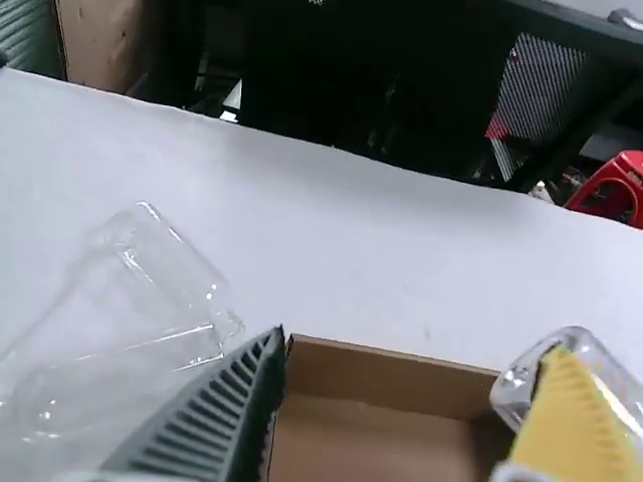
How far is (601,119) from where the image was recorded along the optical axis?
1.689ft

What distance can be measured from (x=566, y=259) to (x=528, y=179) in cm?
18.8

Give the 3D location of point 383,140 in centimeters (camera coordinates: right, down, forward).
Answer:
(7.7, -13.0, 57.6)

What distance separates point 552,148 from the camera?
56.5 centimetres

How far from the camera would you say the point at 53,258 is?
11.57 inches

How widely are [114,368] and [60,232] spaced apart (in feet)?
0.372

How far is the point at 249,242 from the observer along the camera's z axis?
350mm

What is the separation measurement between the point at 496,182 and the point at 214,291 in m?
0.455

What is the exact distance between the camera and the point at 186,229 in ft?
1.121

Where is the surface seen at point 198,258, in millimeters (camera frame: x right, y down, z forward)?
(-89, 12, 325)

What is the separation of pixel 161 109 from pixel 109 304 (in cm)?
23.3

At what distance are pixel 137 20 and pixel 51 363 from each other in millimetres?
1046

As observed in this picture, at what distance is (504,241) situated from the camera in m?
0.443

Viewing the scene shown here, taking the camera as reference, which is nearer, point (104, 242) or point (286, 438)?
point (286, 438)

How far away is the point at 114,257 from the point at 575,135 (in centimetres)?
51.7

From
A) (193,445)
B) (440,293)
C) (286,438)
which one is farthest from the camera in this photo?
(440,293)

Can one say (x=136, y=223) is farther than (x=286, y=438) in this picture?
Yes

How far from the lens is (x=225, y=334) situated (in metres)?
0.287

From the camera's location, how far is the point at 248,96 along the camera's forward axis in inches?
22.49

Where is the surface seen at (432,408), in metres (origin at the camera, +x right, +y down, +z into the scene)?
(0.068, 0.102, 0.279)

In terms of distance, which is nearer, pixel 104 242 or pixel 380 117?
pixel 104 242

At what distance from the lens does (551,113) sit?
1.715 ft

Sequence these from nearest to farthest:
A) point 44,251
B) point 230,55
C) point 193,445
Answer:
point 193,445 → point 44,251 → point 230,55
